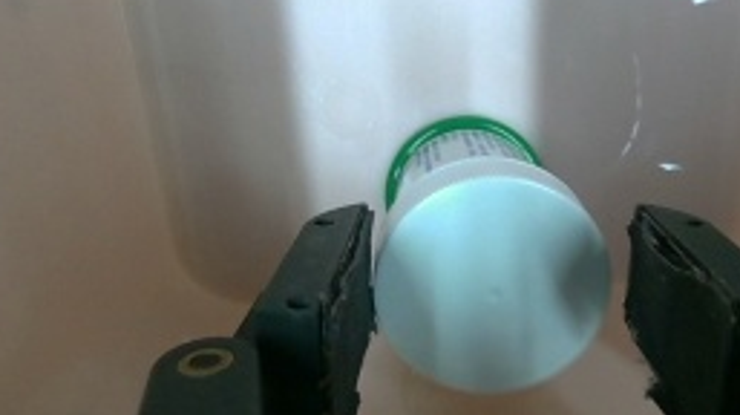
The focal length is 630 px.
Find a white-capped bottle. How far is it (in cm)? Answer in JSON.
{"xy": [490, 286], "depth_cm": 8.2}
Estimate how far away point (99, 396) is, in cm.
17.2
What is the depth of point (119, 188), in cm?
15.1
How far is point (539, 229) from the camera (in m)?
0.079
